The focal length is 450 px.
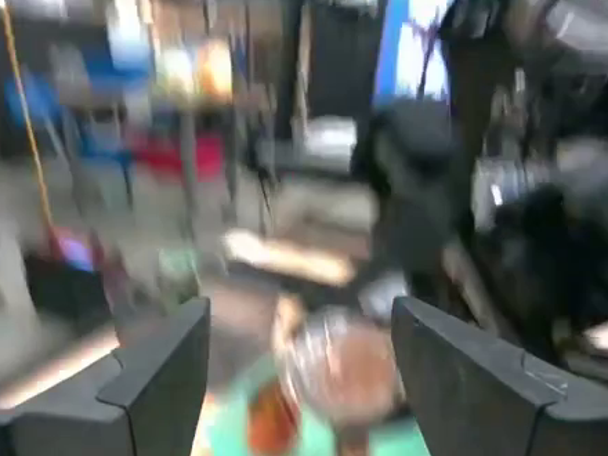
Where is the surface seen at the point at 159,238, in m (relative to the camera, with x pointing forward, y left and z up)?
(3.225, 1.069, -0.076)

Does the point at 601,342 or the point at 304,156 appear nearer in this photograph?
the point at 601,342

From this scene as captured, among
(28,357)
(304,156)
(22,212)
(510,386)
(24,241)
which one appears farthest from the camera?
(22,212)

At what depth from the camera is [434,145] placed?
0.203 metres

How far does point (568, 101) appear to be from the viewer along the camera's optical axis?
23.5 cm

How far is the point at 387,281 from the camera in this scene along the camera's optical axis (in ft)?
0.674

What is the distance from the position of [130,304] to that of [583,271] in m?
0.515

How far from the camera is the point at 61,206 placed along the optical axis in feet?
12.336

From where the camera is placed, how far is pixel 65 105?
11.015ft

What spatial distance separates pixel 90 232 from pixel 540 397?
142.13 inches

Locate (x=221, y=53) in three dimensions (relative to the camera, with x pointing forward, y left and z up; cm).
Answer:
(329.3, 61.4, 129.7)

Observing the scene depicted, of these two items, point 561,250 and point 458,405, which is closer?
point 458,405

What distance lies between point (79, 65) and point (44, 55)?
43.8 centimetres

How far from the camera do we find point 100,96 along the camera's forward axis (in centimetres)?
315.5

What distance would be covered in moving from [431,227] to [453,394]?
0.373 feet

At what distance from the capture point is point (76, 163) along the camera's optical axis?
3.503m

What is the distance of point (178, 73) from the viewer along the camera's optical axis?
3.071 metres
